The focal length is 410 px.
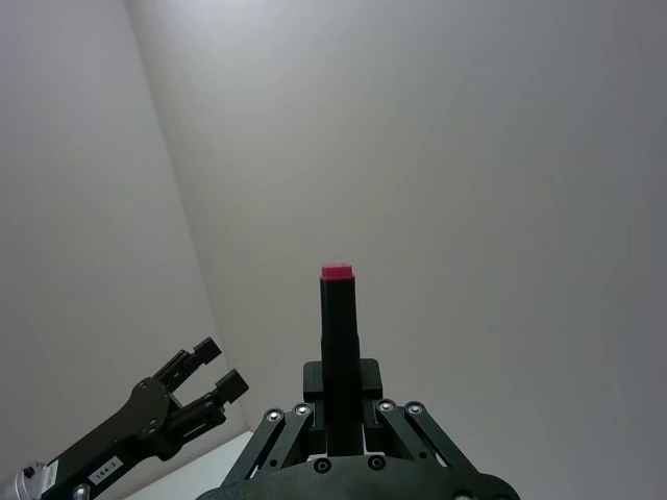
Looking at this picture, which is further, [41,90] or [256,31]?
[41,90]

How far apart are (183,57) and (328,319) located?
0.783 metres

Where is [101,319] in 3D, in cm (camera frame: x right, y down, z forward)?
(-49.0, 14.8, 87.5)

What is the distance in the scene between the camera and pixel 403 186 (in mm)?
425

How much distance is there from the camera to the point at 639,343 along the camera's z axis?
0.948 ft

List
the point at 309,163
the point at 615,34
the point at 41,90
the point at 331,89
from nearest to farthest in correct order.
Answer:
the point at 615,34 < the point at 331,89 < the point at 309,163 < the point at 41,90

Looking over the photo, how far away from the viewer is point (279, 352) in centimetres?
75.4

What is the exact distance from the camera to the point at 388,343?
503mm

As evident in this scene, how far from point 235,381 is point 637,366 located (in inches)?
11.55

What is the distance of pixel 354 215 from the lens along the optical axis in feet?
1.638

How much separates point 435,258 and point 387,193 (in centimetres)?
8.9

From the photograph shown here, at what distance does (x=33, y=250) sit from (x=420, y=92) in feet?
2.612

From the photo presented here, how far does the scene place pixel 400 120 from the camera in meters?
0.408

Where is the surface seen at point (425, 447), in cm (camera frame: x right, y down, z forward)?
(2.5, 5.2, 10.8)

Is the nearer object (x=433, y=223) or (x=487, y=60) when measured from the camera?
(x=487, y=60)

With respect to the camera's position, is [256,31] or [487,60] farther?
[256,31]

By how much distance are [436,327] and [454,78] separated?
24.5cm

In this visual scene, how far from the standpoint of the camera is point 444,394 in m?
0.448

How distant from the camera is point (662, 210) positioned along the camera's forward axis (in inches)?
10.25

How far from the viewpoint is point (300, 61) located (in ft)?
1.681

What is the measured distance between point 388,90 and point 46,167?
740mm

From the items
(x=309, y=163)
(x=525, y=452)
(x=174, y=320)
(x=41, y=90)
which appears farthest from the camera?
(x=174, y=320)

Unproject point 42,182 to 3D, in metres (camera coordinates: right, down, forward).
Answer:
(-0.569, -0.134, 0.804)
